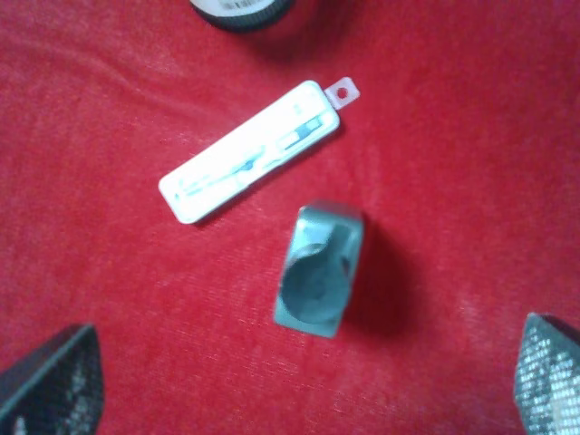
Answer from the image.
camera depth of the surface at (414,79): 0.363 meters
the surface at (302,69) distance from viewpoint: 0.369 meters
depth reading for the surface at (100,246): 0.393 meters
estimated depth of the surface at (198,178): 0.371 meters
the surface at (549,46) depth: 0.354 meters
the surface at (549,46) / the surface at (198,178) distance: 0.242 meters
camera depth of the surface at (350,210): 0.333 meters
